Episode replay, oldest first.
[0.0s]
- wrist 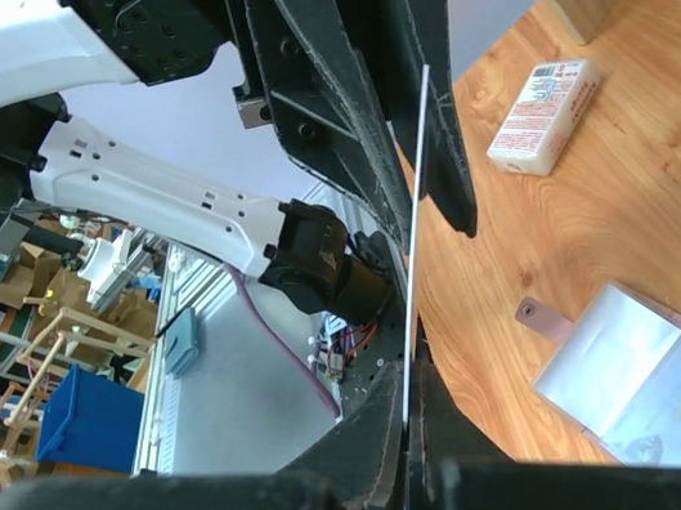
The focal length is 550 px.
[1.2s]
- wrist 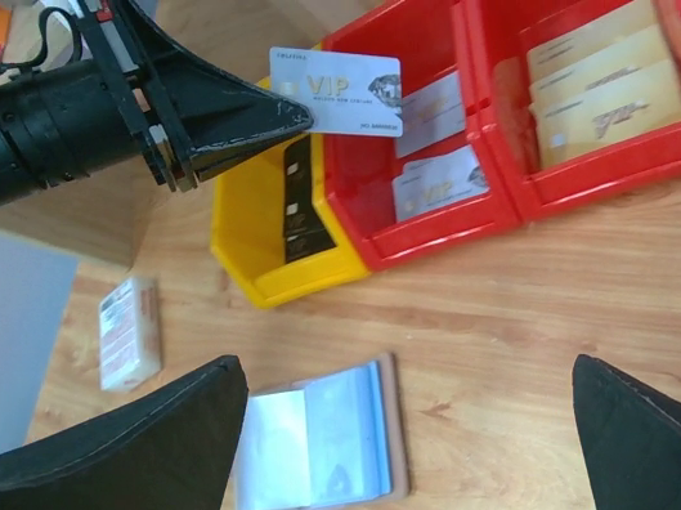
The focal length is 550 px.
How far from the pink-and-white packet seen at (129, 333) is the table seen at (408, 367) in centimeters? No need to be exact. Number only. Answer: 34
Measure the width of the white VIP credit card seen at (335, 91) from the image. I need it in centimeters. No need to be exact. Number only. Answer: 6
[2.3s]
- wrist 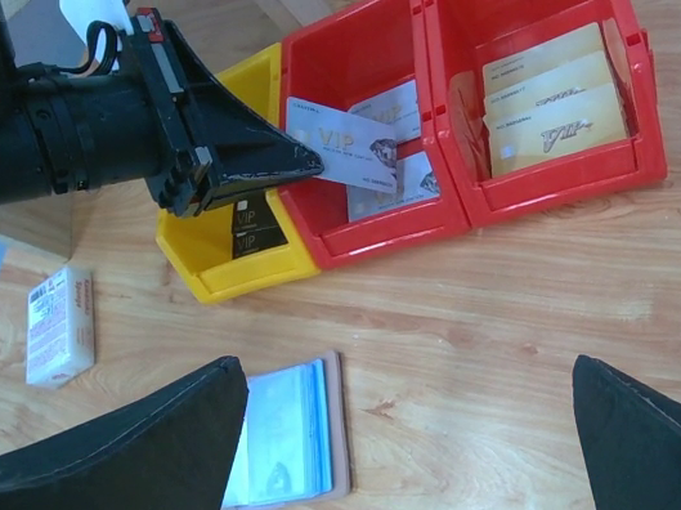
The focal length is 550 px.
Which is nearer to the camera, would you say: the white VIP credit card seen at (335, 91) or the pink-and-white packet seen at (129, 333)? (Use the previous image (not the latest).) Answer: white VIP credit card
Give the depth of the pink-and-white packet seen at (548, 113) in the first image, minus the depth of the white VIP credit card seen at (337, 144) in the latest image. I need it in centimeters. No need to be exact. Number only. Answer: 12
